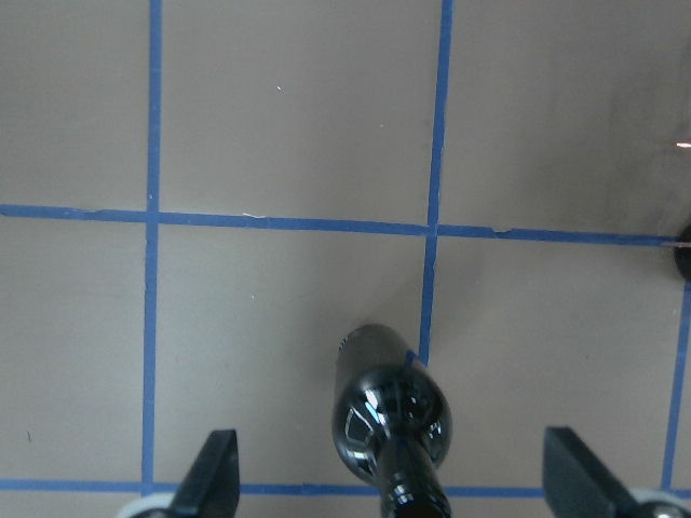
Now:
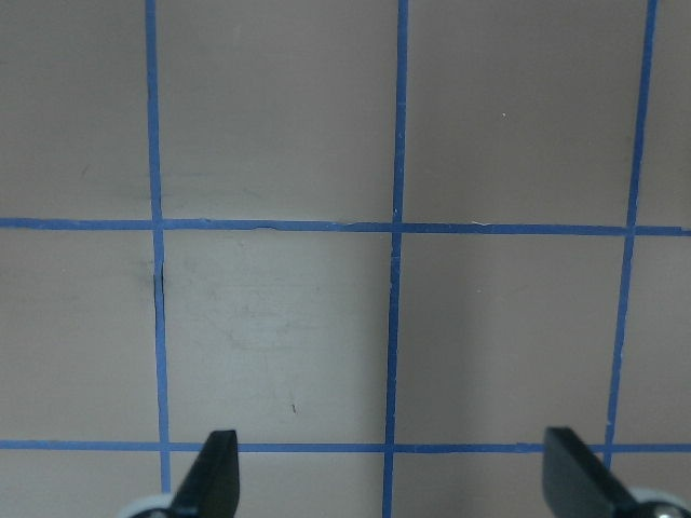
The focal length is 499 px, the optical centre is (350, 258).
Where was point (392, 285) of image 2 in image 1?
[147, 286]
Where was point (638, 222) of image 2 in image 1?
[441, 221]
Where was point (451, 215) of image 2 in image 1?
[219, 204]
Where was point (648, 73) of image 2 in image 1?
[447, 49]
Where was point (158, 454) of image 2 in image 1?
out of view
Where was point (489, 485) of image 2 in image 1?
out of view
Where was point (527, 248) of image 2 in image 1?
[310, 247]
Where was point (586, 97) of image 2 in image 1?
[376, 73]
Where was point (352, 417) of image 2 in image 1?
[99, 448]
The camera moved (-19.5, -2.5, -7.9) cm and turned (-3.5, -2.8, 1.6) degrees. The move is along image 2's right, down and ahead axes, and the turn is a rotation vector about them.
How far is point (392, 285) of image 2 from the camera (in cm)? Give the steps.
Match in image 1: (147, 286)
Lens distortion: small
Without the rotation = (147, 286) rotated by (3.5, 2.8, -1.6) degrees = (176, 260)
Disparity in x = 176 − 392 = -216 px
Pixels from centre = 176 − 350 = -174 px
Depth = (focal length × move right − pixels from centre × move ahead) / disparity = (499 × (-19.5) − (-174) × (-7.9)) / (-216) = (-9730.5 − 1374.6) / (-216) = -11105.1 / (-216) = 51.4 cm
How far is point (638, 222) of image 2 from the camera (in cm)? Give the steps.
Match in image 1: (441, 221)
Lens distortion: small
Without the rotation = (441, 221) rotated by (3.5, 2.8, -1.6) degrees = (466, 187)
Disparity in x = 466 − 638 = -172 px
Pixels from centre = 466 − 350 = 116 px
Depth = (focal length × move right − pixels from centre × move ahead) / disparity = (499 × (-19.5) − 116 × (-7.9)) / (-172) = (-9730.5 − (-916.4)) / (-172) = -8814.1 / (-172) = 51.2 cm
